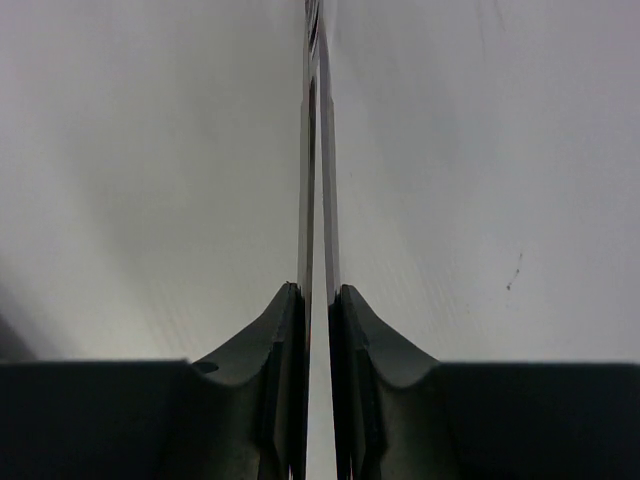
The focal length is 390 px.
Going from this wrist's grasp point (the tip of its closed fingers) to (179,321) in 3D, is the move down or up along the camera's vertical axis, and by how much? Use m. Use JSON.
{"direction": "down", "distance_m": 0.023}

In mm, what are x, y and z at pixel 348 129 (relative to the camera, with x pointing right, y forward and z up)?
(13, 212, 62)

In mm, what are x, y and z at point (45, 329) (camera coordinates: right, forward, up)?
(-150, 209, -46)

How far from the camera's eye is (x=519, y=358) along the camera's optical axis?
242 mm

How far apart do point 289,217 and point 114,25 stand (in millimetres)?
129

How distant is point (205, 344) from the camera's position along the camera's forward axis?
0.719ft

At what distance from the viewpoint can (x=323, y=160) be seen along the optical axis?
0.698 feet

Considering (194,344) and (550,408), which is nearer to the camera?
(550,408)

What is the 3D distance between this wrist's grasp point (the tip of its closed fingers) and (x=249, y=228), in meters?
0.080

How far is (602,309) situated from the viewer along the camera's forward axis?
244 mm

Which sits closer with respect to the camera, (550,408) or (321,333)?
(550,408)

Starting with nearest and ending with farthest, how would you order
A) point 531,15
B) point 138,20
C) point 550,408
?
point 550,408
point 138,20
point 531,15

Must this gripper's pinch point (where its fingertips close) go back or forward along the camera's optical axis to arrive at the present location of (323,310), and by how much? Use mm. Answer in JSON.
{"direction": "forward", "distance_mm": 73}

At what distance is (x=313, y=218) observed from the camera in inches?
8.52

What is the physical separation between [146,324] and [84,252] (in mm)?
50

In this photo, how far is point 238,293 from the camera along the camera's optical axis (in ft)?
0.713

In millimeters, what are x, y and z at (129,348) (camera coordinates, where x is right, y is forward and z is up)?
(-108, 215, -58)

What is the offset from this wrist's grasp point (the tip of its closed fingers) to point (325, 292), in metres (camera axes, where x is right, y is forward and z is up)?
(0.003, 0.072, -0.008)

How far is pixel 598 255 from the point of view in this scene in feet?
0.784

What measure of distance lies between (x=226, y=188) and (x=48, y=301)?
113 mm

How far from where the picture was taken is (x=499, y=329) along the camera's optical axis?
0.238 metres

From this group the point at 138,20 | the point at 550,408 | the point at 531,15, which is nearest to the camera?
the point at 550,408

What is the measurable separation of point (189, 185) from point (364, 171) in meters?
0.094

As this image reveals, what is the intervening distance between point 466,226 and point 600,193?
87mm

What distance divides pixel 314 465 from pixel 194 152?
195 millimetres

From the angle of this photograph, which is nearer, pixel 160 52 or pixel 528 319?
pixel 160 52

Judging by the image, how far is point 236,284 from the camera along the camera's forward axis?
217 mm
